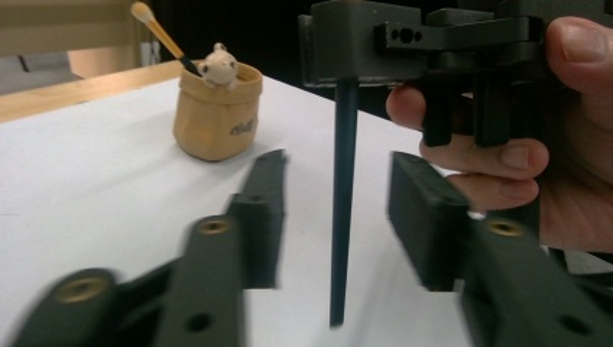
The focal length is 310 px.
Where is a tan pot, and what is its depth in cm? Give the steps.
Pixel: (216, 119)
Opposite edges: (178, 106), (256, 115)
Apparent size = √((256 - 178)² + (115 - 106)²) = 79 px
Physical size ≈ 7.2 cm
Depth = focal length × physical size / apparent size = 310 × 7.2 / 79 = 28.3 cm
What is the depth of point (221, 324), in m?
0.048
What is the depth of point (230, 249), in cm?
6.6
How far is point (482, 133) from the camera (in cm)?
13.1
